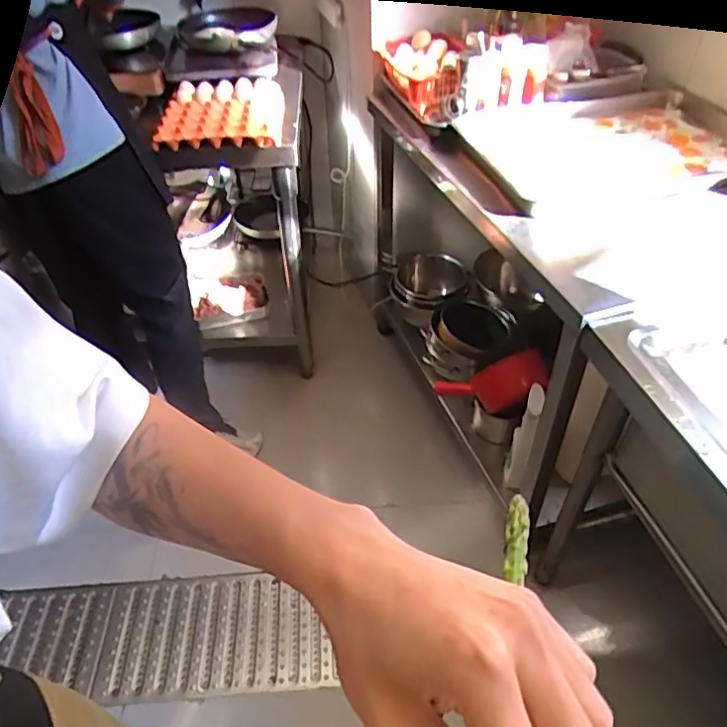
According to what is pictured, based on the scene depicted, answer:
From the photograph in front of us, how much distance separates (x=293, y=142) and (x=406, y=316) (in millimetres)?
568

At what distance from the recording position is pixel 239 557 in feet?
1.05

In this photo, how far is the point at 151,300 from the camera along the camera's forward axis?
1.29 metres

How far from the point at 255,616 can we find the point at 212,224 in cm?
116.2

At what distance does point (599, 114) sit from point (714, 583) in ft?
3.78

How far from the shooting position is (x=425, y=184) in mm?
1308

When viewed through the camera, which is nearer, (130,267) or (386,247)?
(130,267)

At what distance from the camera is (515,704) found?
0.691 feet

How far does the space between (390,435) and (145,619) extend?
0.82m

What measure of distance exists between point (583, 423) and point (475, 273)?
2.176 feet

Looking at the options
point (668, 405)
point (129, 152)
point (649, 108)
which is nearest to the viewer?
point (668, 405)

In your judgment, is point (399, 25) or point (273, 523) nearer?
point (273, 523)

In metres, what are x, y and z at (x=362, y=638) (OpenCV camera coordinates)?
(-0.001, 0.111, 0.246)

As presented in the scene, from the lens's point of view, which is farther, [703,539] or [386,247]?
[386,247]

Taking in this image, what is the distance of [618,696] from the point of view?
1.28 m

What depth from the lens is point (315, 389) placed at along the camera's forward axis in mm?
1900

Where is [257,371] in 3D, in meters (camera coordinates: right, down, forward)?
(-0.335, 0.026, 1.911)

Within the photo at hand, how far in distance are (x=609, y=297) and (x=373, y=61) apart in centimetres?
74.7

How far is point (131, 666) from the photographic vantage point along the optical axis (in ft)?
4.19

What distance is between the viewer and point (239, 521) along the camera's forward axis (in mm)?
318

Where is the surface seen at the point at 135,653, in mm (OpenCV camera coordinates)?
(-485, 616, 1292)

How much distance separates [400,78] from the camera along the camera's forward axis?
1.24 meters

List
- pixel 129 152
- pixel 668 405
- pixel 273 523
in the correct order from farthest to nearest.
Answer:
pixel 129 152, pixel 668 405, pixel 273 523
